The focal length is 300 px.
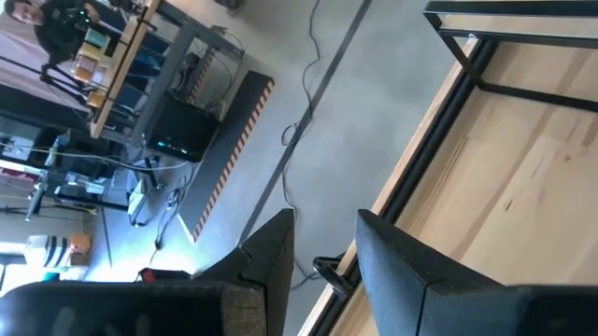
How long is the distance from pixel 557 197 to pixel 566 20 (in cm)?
18.6

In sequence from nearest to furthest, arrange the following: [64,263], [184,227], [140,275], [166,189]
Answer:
[140,275], [184,227], [166,189], [64,263]

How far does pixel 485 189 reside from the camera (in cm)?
36.4

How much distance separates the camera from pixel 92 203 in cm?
328.6

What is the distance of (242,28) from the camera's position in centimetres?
306.0

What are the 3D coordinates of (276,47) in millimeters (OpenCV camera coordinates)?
(-206, -1025, 2504)

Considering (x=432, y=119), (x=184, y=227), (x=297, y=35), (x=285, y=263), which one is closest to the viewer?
(x=285, y=263)

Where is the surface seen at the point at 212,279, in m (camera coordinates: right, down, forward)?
(-0.017, 0.021, 0.058)

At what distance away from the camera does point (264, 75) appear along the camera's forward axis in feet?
8.21

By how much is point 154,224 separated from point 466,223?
333.6 centimetres

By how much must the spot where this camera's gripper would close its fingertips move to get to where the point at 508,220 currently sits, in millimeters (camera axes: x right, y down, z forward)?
(225, 38, 230)

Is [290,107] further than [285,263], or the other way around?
[290,107]

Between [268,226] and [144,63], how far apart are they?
2969mm

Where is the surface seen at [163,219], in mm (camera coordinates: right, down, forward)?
(-1379, 497, 3034)

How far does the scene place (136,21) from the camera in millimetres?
2324

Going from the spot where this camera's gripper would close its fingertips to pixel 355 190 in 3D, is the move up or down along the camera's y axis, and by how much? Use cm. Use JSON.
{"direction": "down", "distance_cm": 8.5}

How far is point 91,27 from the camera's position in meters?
2.29

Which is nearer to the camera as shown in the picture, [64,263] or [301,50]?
[301,50]

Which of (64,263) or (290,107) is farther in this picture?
(64,263)

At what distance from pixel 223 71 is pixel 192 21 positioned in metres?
0.55

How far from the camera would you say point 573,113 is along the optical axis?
32.6 cm

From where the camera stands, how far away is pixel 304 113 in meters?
2.01

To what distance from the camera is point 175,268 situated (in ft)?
8.59

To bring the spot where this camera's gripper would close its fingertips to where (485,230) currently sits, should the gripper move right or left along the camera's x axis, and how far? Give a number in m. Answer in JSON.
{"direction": "right", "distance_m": 0.207}

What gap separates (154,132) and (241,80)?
0.87m

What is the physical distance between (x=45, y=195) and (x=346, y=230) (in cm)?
288.0

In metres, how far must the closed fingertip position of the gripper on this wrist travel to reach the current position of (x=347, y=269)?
0.36
